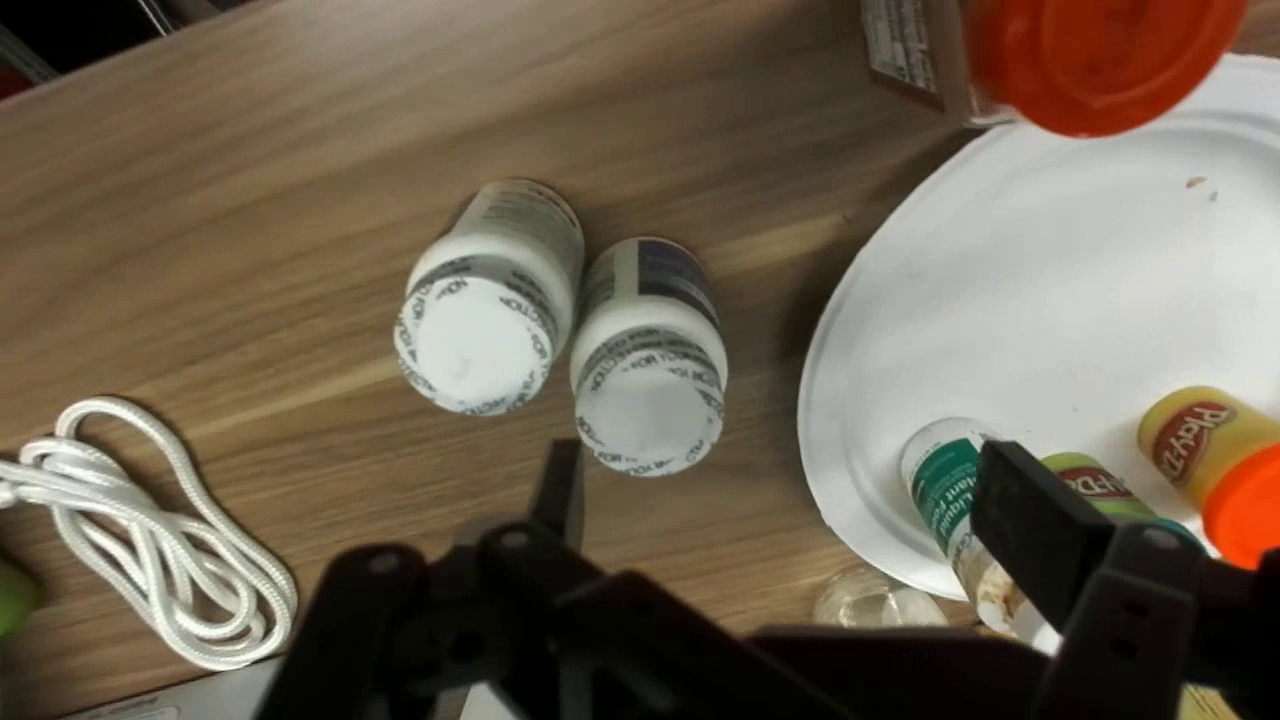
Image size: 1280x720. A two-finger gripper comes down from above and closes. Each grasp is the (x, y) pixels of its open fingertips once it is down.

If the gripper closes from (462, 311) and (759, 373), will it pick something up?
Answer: No

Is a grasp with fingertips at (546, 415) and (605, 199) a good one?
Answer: Yes

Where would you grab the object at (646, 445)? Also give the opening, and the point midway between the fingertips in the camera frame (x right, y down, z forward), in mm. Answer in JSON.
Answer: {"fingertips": [[540, 402], [610, 241]], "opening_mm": 56, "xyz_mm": [-20, -11, 213]}

